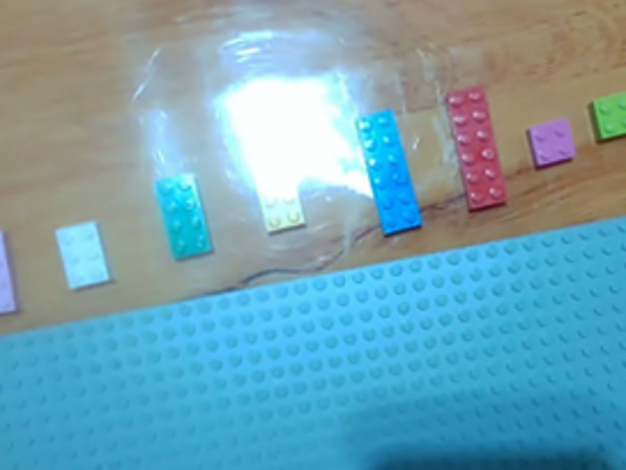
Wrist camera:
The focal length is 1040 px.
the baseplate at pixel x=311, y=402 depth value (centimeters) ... 42.6
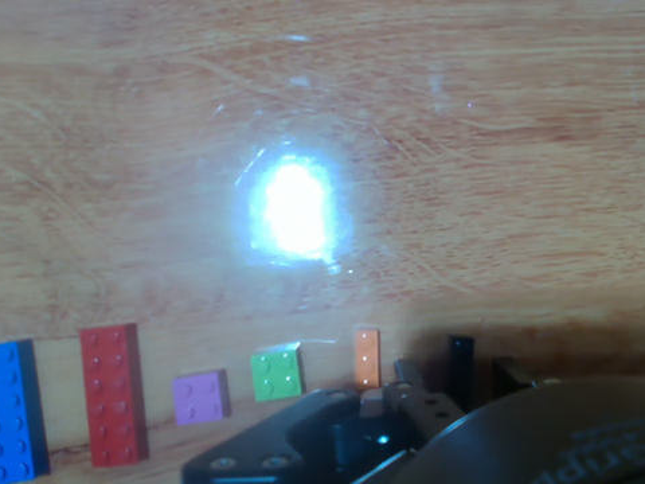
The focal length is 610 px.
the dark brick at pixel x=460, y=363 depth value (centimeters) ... 21.5
